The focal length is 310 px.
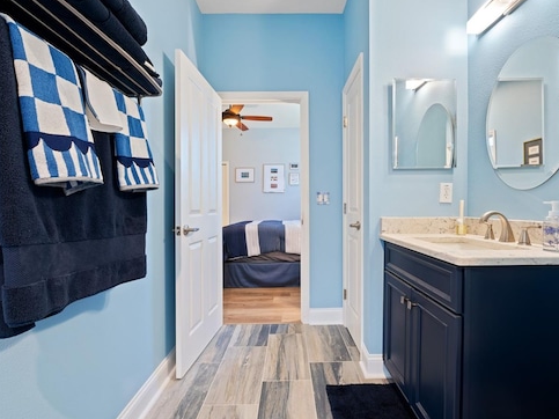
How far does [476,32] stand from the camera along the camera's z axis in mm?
1886

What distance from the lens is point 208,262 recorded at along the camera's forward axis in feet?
7.87

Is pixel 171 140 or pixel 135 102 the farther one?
pixel 171 140

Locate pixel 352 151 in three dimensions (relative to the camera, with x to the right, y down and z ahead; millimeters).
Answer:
(580, -471, 2471)

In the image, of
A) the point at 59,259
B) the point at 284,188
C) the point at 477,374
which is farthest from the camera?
the point at 284,188

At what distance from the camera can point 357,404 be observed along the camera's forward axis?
1.71 m

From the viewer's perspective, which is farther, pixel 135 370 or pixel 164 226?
pixel 164 226

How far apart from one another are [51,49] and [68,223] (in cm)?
48

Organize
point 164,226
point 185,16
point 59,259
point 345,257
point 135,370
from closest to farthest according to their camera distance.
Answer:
point 59,259
point 135,370
point 164,226
point 185,16
point 345,257

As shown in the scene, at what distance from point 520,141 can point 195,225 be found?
1.94 m

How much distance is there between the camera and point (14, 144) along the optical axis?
0.68 meters

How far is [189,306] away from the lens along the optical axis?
6.70 feet

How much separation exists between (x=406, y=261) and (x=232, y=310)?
2036 millimetres

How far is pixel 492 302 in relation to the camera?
45.6 inches

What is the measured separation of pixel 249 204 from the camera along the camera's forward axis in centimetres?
646

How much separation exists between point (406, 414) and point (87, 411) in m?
1.49

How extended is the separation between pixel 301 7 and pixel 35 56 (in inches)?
99.5

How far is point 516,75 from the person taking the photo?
5.31 feet

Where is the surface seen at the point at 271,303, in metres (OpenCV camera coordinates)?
(-0.09, 1.01, 3.34)

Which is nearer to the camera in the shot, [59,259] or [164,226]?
[59,259]

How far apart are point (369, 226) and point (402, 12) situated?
1.37m

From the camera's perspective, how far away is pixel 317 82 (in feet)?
9.24

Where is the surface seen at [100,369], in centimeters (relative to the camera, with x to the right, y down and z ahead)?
(-75, 66, 127)
